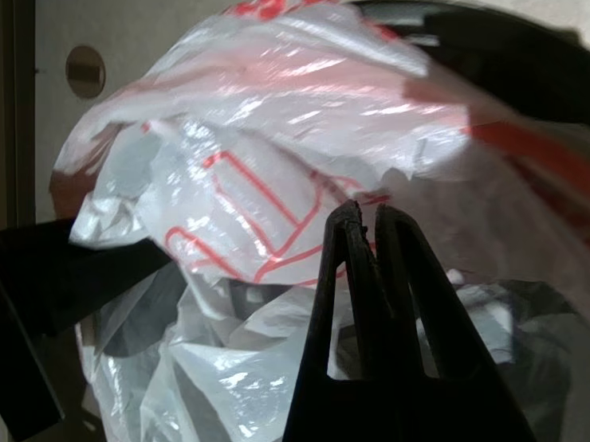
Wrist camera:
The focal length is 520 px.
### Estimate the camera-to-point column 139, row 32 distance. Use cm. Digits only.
54.0

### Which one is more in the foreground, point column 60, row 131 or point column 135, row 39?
point column 135, row 39

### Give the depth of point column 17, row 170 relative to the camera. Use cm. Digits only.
64.9

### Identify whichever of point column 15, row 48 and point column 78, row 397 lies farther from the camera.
point column 78, row 397

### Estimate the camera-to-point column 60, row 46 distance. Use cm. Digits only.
60.4

